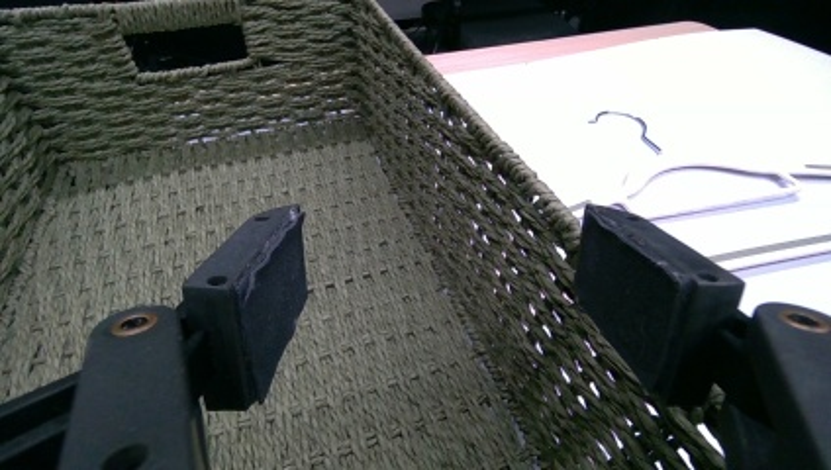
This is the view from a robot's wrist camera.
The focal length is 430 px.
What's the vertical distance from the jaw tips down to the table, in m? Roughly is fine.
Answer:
0.14m
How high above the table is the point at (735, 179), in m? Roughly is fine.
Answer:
0.00m
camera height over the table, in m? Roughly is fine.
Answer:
0.21m
